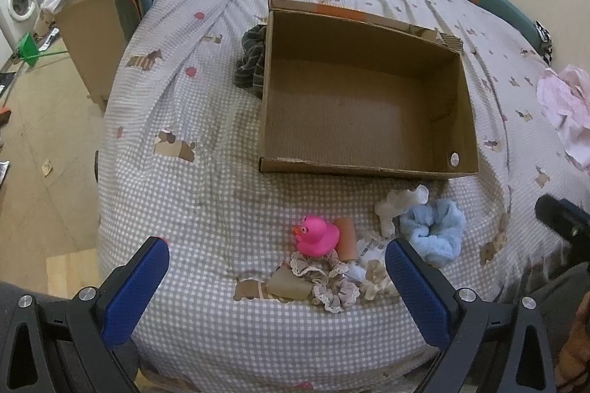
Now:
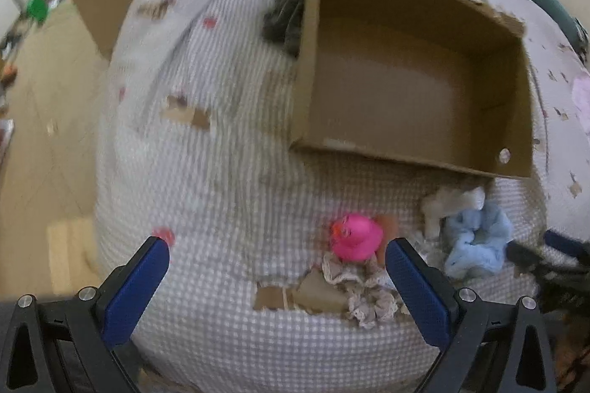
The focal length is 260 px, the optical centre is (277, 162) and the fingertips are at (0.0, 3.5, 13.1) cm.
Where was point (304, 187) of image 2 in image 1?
[270, 200]
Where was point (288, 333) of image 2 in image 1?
[265, 318]
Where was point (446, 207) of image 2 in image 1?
[397, 207]
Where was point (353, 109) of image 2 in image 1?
[310, 135]
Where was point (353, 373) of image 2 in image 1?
[329, 358]
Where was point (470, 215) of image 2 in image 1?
[420, 211]
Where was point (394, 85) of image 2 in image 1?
[345, 111]
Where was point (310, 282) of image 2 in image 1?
[280, 275]
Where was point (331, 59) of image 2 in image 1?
[290, 96]
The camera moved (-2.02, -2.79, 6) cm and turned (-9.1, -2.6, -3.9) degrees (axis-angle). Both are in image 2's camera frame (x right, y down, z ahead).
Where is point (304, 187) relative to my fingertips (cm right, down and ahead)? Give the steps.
Same point in image 1: (270, 200)
Lens distortion: small
With the camera's turn undone = (270, 200) rotated by (9.1, 2.6, 3.9) degrees = (281, 158)
Shift in y = 158 − 187 = -29 px
Pixels from centre = 158 − 162 = -4 px
Depth = (focal length × move down − pixels from centre × move ahead) ÷ shift = (260 × (-2.79) − (-4) × 6) ÷ (-29) = (-725.4 − (-24)) ÷ (-29) = -701.4 ÷ (-29) = 24.2 cm
Right of the camera = (x − centre x) × depth ÷ focal length = (304 − 277) × 24.2 ÷ 260 = 2.5 cm
Down from the camera = (y − centre y) × depth ÷ focal length = (187 − 162) × 24.2 ÷ 260 = 2.3 cm
From the fingertips = (right, down, depth) − fingertips = (2.5, 2.3, 24.2) − (0.0, 3.5, 13.1) = (2.5, -1.2, 11.1) cm
Between the fingers? no
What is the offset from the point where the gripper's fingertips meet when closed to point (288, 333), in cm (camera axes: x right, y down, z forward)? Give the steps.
Same point in image 1: (265, 318)
Lens distortion: too large to triangulate
Depth by eye ≈ 18.2 cm
Right of the camera ≈ 1.0 cm
Down from the camera ≈ 14.2 cm
From the fingertips = (right, down, depth) − fingertips = (1.0, 14.2, 18.2) − (0.0, 3.5, 13.1) = (1.0, 10.7, 5.1) cm
Between the fingers? no
